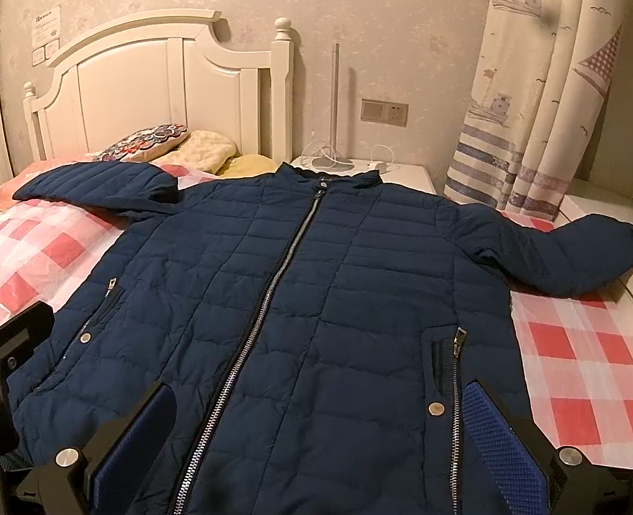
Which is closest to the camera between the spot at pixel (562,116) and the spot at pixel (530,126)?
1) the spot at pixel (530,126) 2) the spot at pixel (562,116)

2

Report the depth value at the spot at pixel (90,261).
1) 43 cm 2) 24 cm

1

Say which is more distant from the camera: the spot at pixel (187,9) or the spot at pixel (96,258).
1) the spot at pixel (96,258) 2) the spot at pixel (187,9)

2

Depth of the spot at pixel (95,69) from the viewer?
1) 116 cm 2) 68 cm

1

